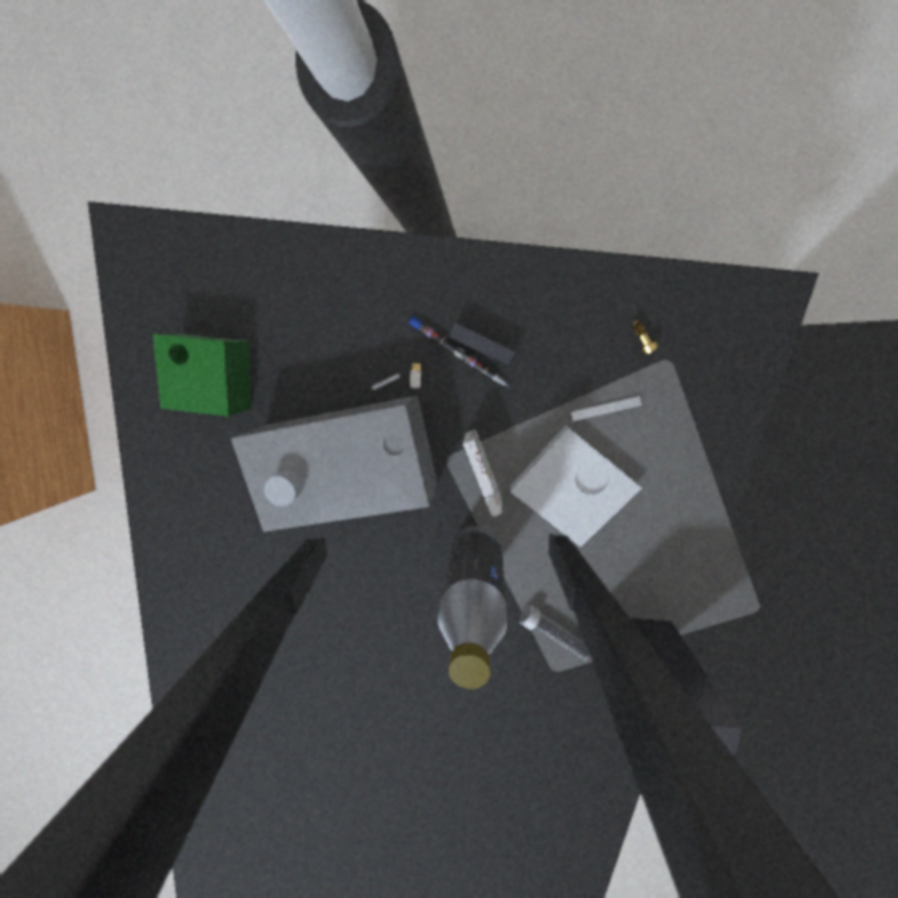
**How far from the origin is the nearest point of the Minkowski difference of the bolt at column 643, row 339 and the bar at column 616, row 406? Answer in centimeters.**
around 4.1 cm

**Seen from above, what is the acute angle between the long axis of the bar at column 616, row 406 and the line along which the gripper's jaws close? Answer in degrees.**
around 13°

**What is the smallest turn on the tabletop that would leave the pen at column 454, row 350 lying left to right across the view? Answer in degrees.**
around 33°

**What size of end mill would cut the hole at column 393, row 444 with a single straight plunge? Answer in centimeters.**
around 2.1 cm

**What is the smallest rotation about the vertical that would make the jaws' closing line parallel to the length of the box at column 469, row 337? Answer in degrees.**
around 26°

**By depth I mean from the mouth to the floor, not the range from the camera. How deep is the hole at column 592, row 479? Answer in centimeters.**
around 0.5 cm

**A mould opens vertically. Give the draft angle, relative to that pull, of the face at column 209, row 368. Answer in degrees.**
around 90°

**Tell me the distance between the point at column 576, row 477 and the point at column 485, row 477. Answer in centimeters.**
around 10.3 cm

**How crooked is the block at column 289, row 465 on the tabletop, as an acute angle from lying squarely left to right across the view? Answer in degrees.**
around 12°

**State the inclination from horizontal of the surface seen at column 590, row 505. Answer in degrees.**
around 0°

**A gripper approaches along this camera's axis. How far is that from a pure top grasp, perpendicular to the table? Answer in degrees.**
around 16°

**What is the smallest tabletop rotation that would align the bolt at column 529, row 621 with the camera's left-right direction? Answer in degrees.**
around 35°

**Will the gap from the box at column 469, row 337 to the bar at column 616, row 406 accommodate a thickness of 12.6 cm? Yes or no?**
no

